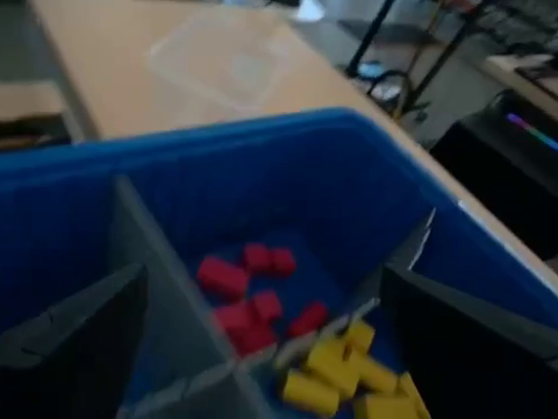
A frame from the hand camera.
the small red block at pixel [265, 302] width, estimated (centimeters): 3.4
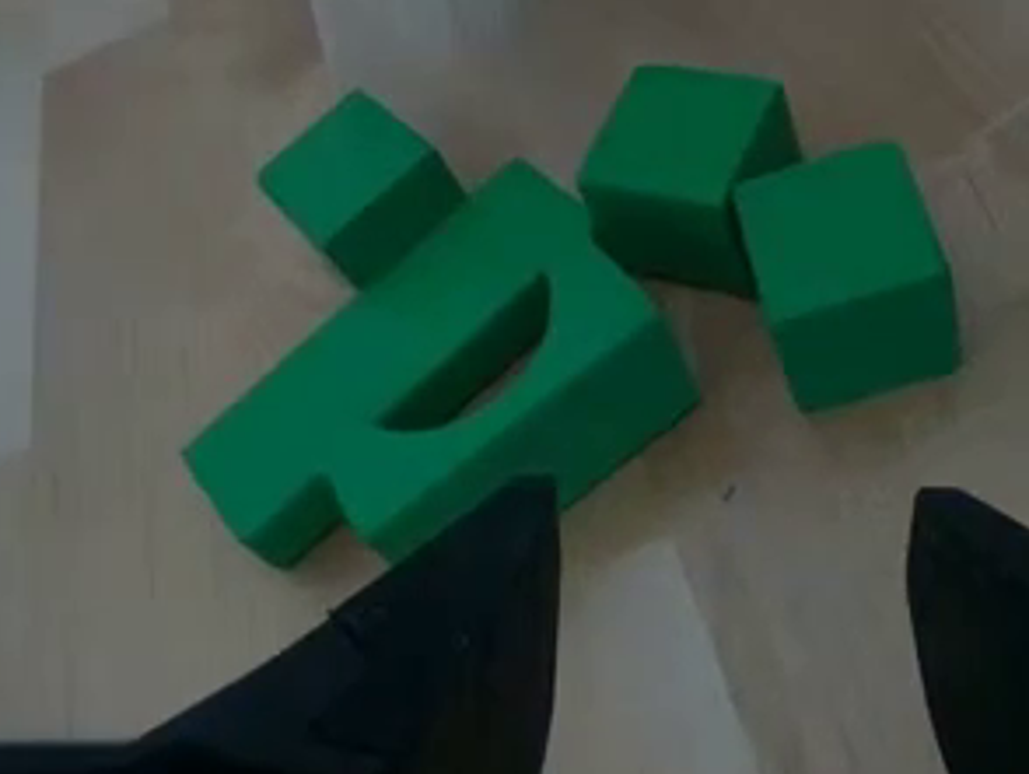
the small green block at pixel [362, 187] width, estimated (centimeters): 3.0
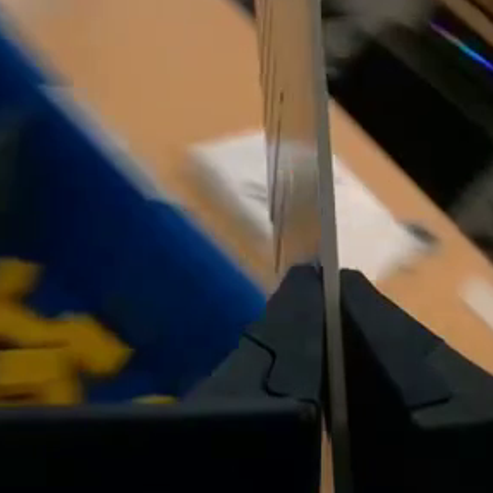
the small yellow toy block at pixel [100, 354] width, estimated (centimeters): 3.7
